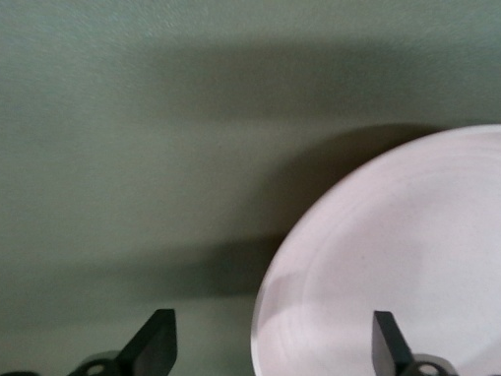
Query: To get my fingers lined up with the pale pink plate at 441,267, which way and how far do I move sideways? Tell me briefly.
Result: Around 8.4 centimeters right.
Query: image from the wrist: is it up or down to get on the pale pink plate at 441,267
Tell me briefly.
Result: Up, toward the pale pink plate at 441,267.
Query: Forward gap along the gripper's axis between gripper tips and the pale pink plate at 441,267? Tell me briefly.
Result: About 3.4 centimeters.
